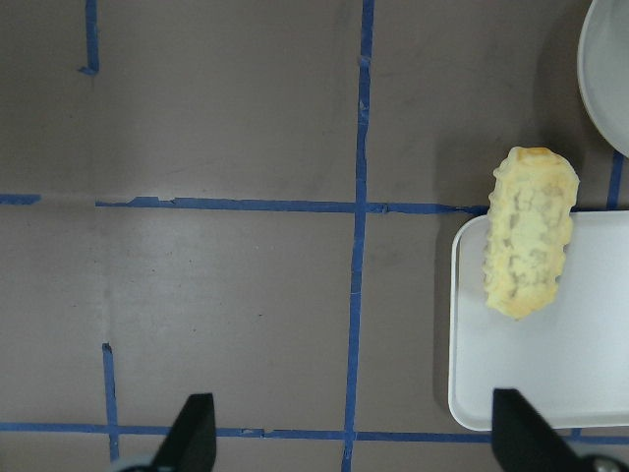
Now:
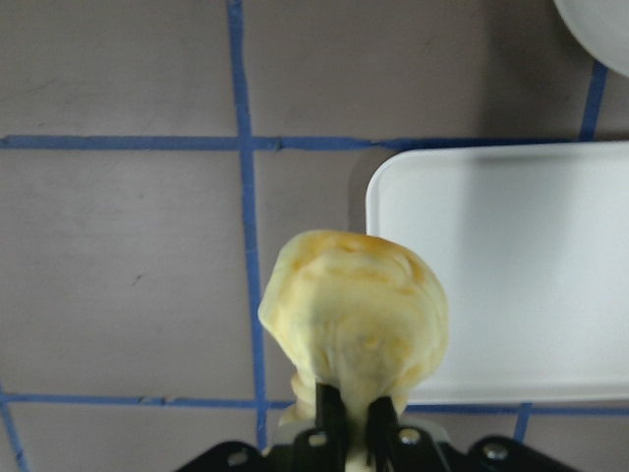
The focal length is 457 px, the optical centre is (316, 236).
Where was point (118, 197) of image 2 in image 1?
[255, 247]
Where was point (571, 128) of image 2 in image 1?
[600, 200]
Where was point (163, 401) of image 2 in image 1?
[262, 433]
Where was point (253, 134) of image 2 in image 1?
[367, 200]
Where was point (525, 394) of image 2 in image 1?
[577, 423]
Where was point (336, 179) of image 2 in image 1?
[427, 236]
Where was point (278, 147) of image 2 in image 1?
[385, 211]
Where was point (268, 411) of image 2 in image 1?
[354, 442]
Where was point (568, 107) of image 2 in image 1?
[598, 186]
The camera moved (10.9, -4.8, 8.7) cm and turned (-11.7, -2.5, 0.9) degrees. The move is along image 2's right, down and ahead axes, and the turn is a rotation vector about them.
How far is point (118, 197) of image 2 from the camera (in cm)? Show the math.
Match in image 1: (255, 247)
Lens distortion: small
With the camera's turn undone = (255, 247) rotated by (11.7, 2.5, -0.9) degrees = (274, 154)
Parallax in x = 274 − 118 = 156 px
Pixels from centre = 274 − 316 = -42 px
Depth = (focal length × move right − pixels from centre × move ahead) ÷ parallax = (457 × 10.9 − (-42) × 8.7) ÷ 156 = (4981.3 − (-365.4)) ÷ 156 = 5346.7 ÷ 156 = 34.3 cm
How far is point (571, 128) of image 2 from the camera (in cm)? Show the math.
Match in image 1: (600, 200)
Lens distortion: small
With the camera's turn undone = (600, 200) rotated by (11.7, 2.5, -0.9) degrees = (639, 96)
Parallax in x = 639 − 571 = 68 px
Pixels from centre = 639 − 316 = 323 px
Depth = (focal length × move right − pixels from centre × move ahead) ÷ parallax = (457 × 10.9 − 323 × 8.7) ÷ 68 = (4981.3 − 2810.1) ÷ 68 = 2171.2 ÷ 68 = 31.9 cm
